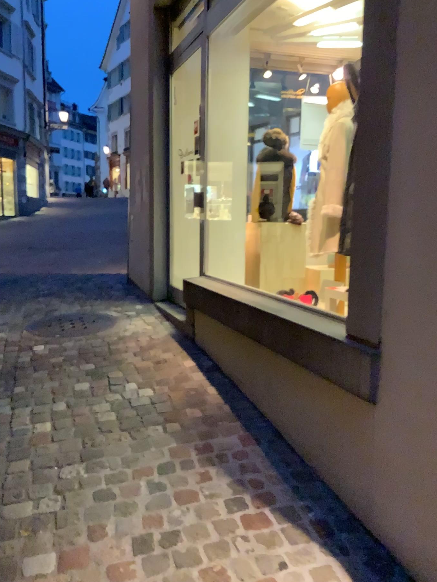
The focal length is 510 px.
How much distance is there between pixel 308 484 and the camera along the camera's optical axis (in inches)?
81.0

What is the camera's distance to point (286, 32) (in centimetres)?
440

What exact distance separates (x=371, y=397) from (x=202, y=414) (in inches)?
43.9

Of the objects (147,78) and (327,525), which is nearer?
(327,525)

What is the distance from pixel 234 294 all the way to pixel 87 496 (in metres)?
1.37

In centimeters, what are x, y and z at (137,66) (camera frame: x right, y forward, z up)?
(-78, 495, 217)

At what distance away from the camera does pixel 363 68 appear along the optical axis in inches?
68.5

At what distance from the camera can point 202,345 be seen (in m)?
3.53

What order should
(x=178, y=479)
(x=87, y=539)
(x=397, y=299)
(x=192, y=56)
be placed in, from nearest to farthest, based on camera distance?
(x=397, y=299), (x=87, y=539), (x=178, y=479), (x=192, y=56)

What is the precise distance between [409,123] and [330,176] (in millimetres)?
2089

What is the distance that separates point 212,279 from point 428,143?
2.14 meters

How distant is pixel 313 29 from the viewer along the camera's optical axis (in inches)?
173

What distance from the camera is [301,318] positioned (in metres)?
2.22

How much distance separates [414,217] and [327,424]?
0.91 m

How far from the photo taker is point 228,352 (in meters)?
3.08

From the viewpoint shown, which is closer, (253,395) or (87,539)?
(87,539)

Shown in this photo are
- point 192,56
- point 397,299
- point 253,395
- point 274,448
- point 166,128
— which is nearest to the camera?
point 397,299

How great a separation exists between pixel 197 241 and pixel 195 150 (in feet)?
2.29

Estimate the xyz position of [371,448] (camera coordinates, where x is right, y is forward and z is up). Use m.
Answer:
(0.52, 1.76, -0.54)

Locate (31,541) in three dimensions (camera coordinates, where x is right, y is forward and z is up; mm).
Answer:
(-634, 1756, -853)

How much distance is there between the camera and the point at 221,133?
3.81m

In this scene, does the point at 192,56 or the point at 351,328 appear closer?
the point at 351,328

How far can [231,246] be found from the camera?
360 centimetres
